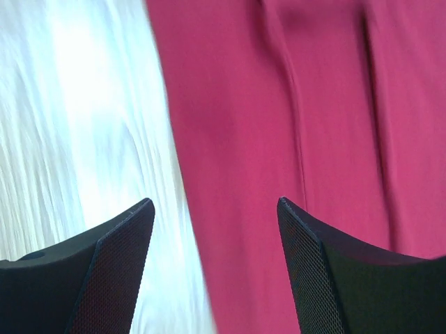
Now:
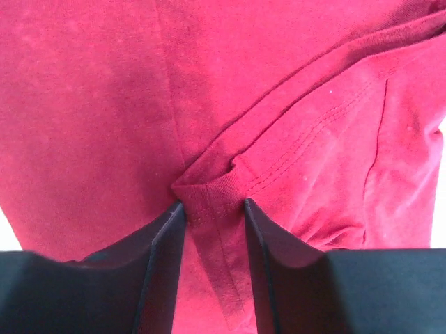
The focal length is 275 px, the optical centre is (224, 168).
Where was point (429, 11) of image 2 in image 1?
out of view
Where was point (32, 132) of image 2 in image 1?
out of view
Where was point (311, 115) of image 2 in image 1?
out of view
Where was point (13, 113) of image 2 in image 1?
out of view
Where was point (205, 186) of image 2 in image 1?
out of view
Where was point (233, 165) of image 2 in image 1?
out of view
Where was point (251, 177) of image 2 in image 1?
out of view
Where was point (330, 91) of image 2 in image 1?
out of view
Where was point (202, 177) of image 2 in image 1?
out of view
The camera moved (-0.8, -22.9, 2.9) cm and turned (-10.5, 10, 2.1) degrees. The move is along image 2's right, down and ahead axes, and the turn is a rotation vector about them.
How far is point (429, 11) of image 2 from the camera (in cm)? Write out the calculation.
Same point in image 1: out of view, so can't triangulate
Depth ≈ 14.7 cm
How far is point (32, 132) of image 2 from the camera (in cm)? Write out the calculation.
Same point in image 1: out of view, so can't triangulate
Depth ≈ 11.5 cm
